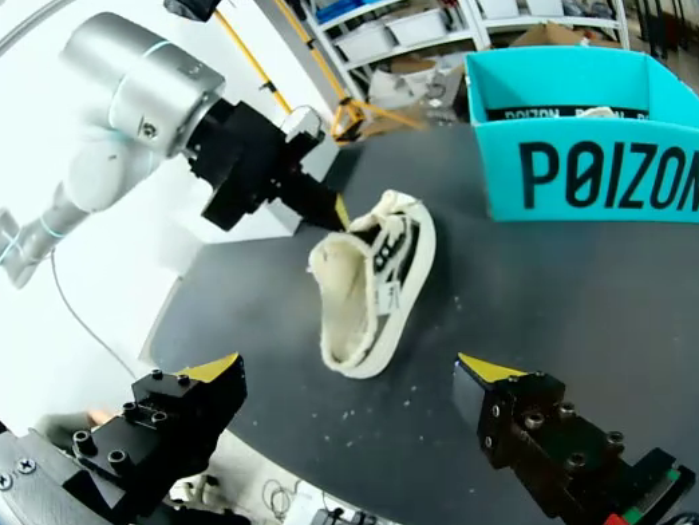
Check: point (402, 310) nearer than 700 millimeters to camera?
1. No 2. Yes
2. Yes
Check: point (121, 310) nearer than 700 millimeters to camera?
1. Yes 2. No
2. No
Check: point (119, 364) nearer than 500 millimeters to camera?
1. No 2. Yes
1. No
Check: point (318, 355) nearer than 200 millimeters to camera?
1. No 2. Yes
1. No
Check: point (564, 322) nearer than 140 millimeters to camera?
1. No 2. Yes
1. No
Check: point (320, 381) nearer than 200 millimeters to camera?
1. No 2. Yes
1. No
